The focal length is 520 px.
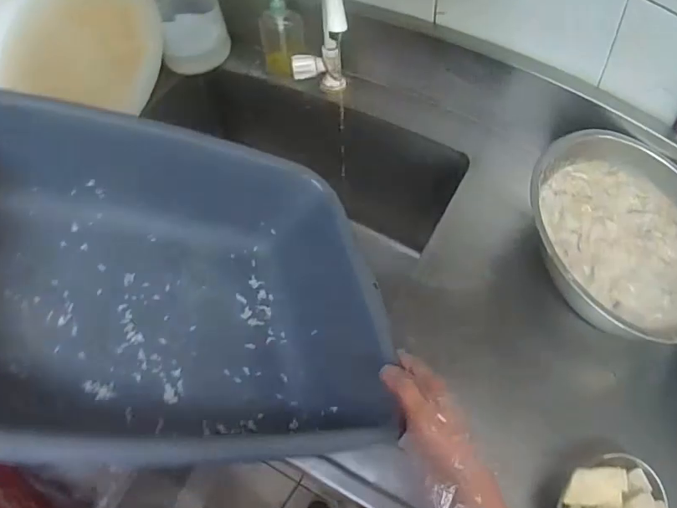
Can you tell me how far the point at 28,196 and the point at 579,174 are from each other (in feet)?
2.564

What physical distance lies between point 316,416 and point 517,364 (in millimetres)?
294

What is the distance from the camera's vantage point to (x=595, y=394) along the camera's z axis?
2.243 feet

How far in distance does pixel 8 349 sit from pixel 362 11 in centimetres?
82.6

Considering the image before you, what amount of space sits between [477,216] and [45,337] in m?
0.645

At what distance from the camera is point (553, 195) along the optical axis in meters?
0.727

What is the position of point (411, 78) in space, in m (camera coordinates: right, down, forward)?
(0.141, -0.322, 0.903)

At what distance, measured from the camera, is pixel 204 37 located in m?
0.934

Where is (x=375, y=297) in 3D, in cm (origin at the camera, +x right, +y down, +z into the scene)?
(4.2, 4.9, 58.8)

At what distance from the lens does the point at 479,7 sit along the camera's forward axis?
0.796 m

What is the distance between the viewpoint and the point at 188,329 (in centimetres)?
57.5

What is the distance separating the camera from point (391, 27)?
901mm

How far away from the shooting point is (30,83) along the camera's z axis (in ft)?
2.165

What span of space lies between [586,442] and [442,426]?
34.6 centimetres

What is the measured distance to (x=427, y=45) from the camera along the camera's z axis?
0.877 metres

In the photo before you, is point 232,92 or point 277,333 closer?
point 277,333

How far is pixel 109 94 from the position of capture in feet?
2.617

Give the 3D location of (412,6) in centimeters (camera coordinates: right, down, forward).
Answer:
(14.6, -44.2, 84.1)

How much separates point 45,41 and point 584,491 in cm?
97.1
